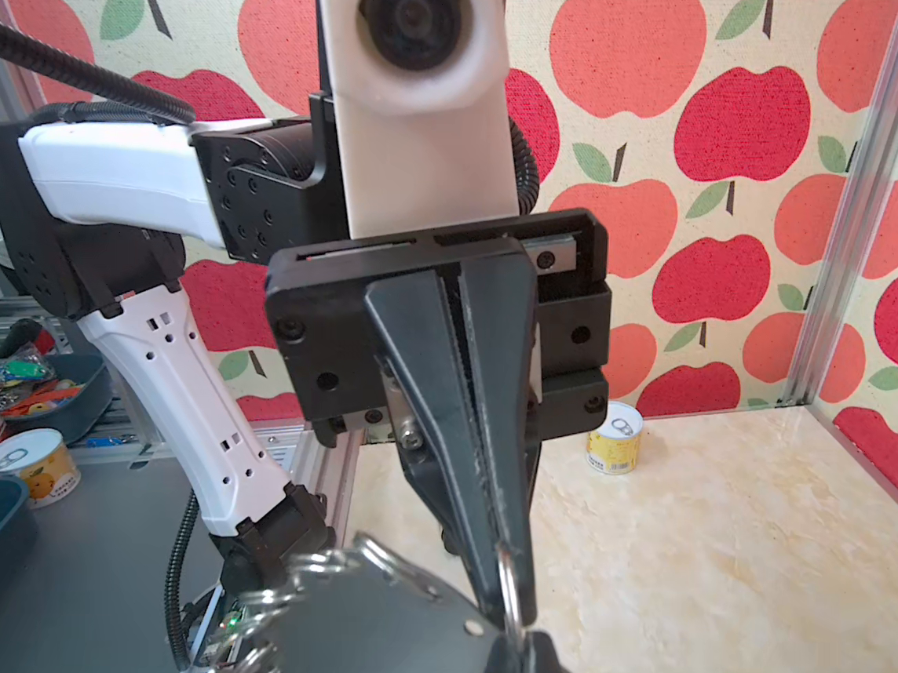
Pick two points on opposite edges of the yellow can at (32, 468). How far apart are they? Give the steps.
Real span ≈ 9.1 cm
Endpoints: (16, 435), (49, 503)
Apparent span = √((49 - 16)² + (503 - 435)²) = 76 px
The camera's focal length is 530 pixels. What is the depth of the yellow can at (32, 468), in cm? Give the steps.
Distance from the camera = focal length · real span / apparent span = 530 · 9.1 / 76 = 63.5 cm
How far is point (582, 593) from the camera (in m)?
0.57
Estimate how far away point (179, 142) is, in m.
0.26
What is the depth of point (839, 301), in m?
0.81
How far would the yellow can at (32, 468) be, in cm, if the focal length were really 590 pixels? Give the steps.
Distance from the camera = focal length · real span / apparent span = 590 · 9.1 / 76 = 70.6 cm
